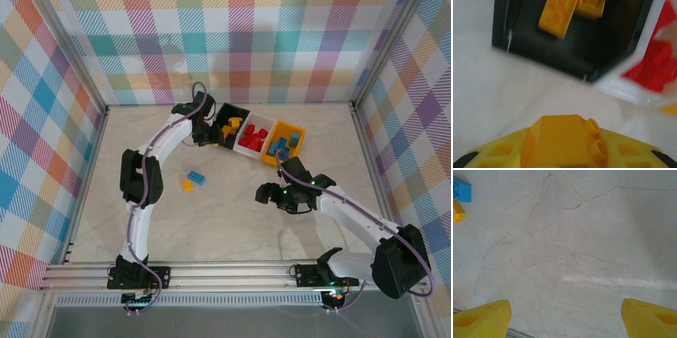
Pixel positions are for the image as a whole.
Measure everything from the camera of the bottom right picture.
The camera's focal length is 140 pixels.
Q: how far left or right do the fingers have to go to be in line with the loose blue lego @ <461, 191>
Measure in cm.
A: left 18.0 cm
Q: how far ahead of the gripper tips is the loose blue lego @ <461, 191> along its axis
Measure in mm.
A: 195 mm
